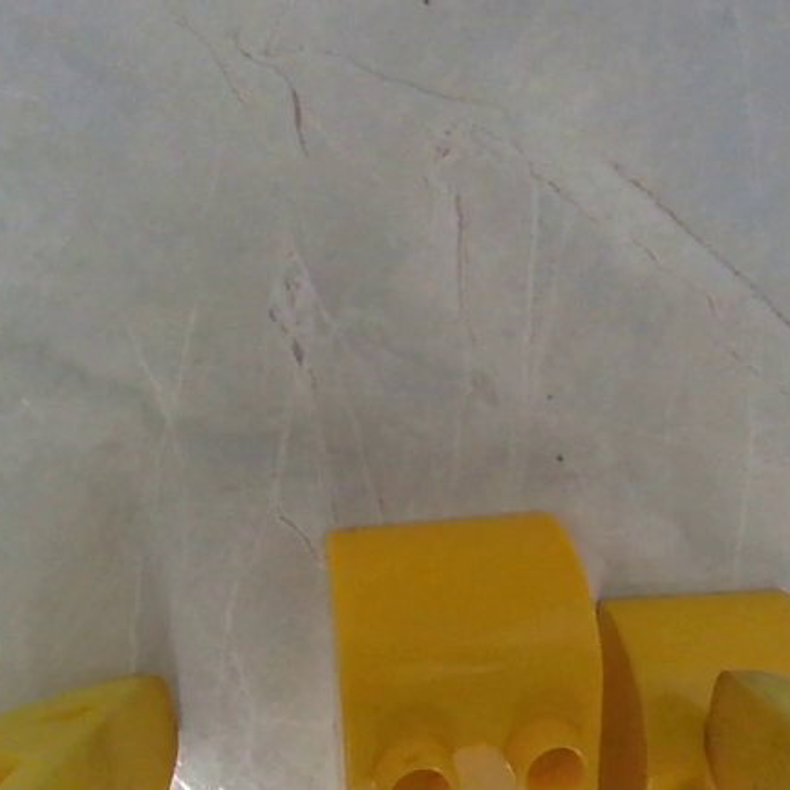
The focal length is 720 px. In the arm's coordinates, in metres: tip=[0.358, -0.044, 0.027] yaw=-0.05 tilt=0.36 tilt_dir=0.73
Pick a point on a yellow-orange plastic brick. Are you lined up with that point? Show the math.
Yellow-orange plastic brick: pixel (469, 653)
Where the gripper would land: (438, 712)
Offset right in the image ≈ 0.001 m
Offset up in the image ≈ 0.012 m
Image right, in the arm's axes = (cos(yaw), sin(yaw)) = (cos(-0.05), sin(-0.05)) = (0.999, -0.050)
Image up, in the arm's axes = (-sin(yaw), cos(yaw)) = (0.050, 0.999)
Move = offset right × image right + offset up × image up = 0.001 × (0.999, -0.050) + 0.012 × (0.050, 0.999) = (0.002, 0.012) m
Goal = tip + move = (0.358, -0.044) + (0.002, 0.012) = (0.360, -0.032) m
Distance to move = √(0.002² + 0.012²) = 0.012 m
Lined up (within 0.02 m)? 0.012 < 0.02, so yes
